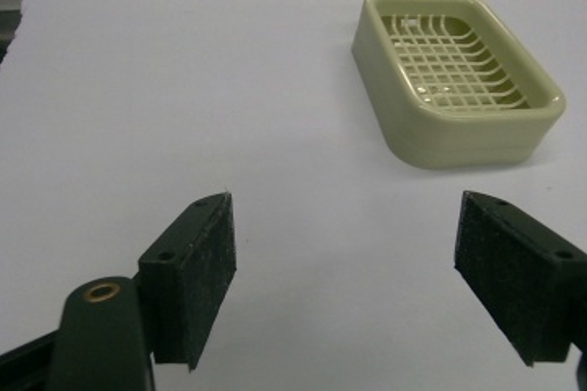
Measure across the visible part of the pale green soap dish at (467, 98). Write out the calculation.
Physical size: about 10.0 cm
Edge pixels: (364, 83), (553, 83)
Size in pixels = 553 - 364 = 189 px
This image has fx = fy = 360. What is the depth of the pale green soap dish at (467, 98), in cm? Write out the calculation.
Depth = focal length * physical size / size in pixels = 360 * 10.0 / 189 = 19.0 cm
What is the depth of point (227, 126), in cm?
19.3
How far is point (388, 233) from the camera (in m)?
0.162
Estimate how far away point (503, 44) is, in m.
0.209
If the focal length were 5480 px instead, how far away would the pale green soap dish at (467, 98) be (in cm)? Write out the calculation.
Depth = focal length * physical size / size in pixels = 5480 * 10.0 / 189 = 289.9 cm
